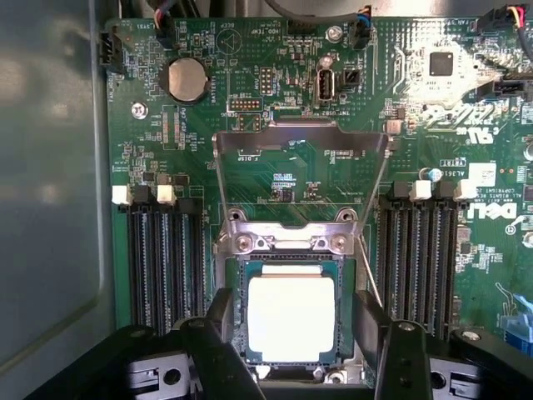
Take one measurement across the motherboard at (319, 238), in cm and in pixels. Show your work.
Actual size ≈ 16.4 cm
Edge pixels: (316, 26), (321, 364)
Size in the image = sqrt((321 - 316)^2 + (364 - 26)^2) = 338 px
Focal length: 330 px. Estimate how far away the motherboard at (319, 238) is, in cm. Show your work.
Distance from the camera = focal length * actual size / size in the image = 330 * 16.4 / 338 = 16.0 cm
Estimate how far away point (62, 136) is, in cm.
13.1
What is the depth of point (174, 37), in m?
0.155
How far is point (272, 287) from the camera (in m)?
0.158
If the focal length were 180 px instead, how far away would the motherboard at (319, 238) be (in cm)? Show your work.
Distance from the camera = focal length * actual size / size in the image = 180 * 16.4 / 338 = 8.7 cm
